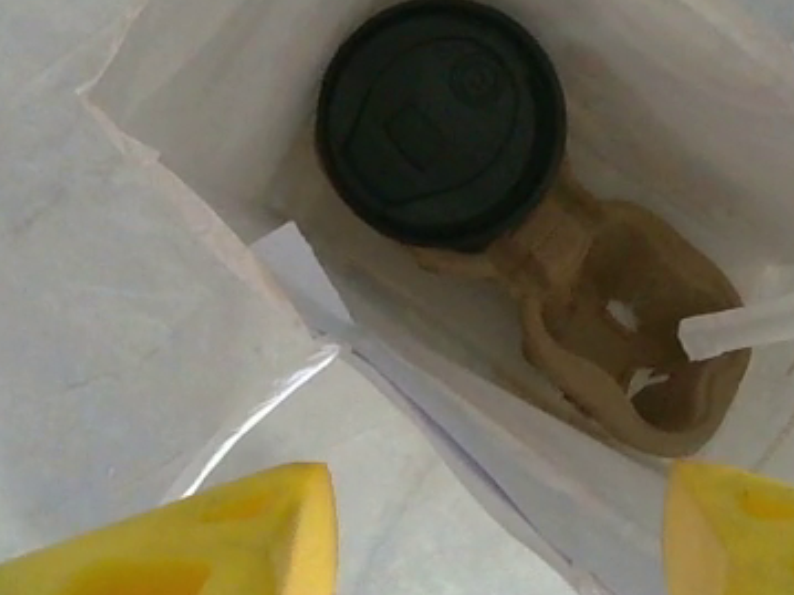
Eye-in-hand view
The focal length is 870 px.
**Assuming grippers parked at each side edge of the image and the closer one picks things up, will the left gripper pick up the pulp carrier seen at <620, 332>?
Options: no | yes**
no

**Suppose a camera move to centre the pulp carrier seen at <620, 332> is too large. Which side of centre will the pulp carrier seen at <620, 332> end up on, right or left?
Options: left | right**
left

